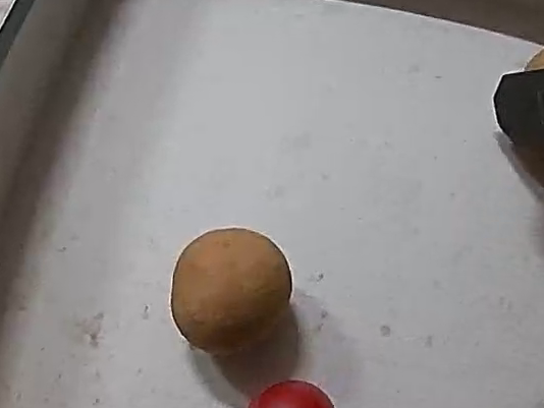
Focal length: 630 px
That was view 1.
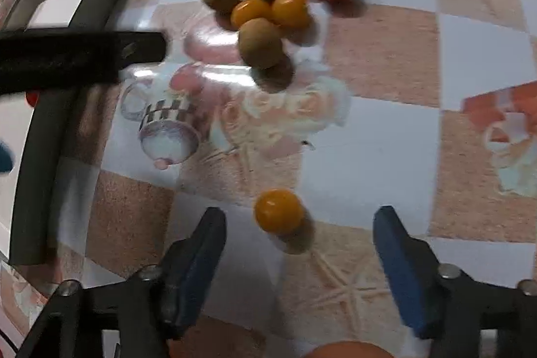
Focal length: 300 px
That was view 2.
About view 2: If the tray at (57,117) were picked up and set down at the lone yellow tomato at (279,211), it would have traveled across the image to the right.
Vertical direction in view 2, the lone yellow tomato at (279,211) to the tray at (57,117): up.
